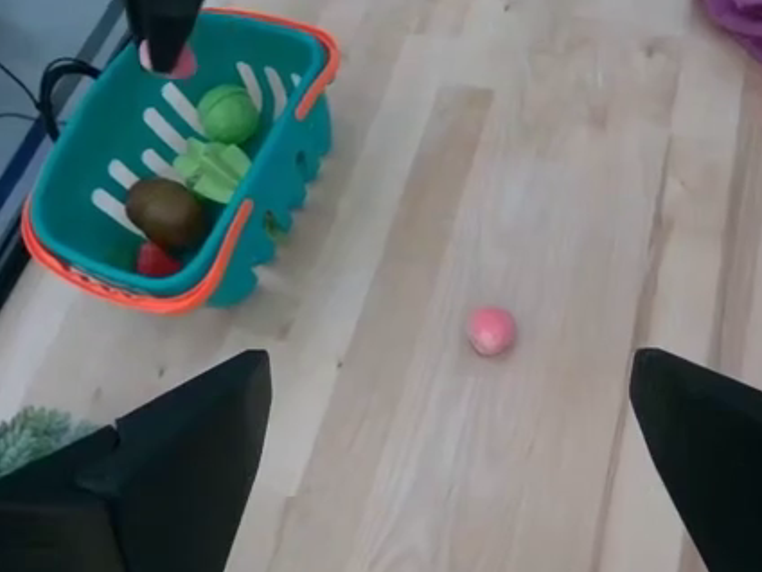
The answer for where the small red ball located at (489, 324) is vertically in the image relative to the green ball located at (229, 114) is down.
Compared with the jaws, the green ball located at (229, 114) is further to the left in the image.
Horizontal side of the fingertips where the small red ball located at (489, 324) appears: right
